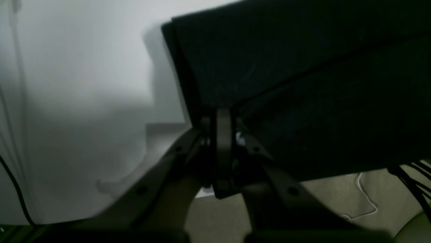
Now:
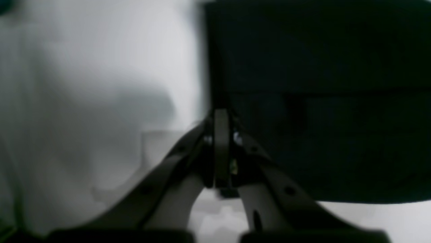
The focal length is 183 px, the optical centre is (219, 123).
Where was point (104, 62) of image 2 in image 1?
[59, 14]
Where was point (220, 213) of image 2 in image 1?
hidden
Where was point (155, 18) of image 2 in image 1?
out of view
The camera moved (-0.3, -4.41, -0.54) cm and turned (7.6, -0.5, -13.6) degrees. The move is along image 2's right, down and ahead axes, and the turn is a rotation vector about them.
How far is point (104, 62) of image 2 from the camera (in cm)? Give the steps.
Match in image 1: (59, 14)
Lens distortion: small
With the camera's turn undone = (59, 14) rotated by (-7.6, 0.5, 13.6) degrees = (99, 14)
Parallax in y = 14 - 62 = -48 px
Pixels from centre = 14 - 123 = -109 px
Depth = (focal length * move down - pixels from centre * move ahead) / parallax = (183 * (-4.41) - (-109) * (-0.54)) / (-48) = (-807.03 - 58.86) / (-48) = -865.89 / (-48) = 18.0 cm
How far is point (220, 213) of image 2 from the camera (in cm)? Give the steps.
Match in image 1: hidden, so can't triangulate
Estimated depth ≈ 18.8 cm
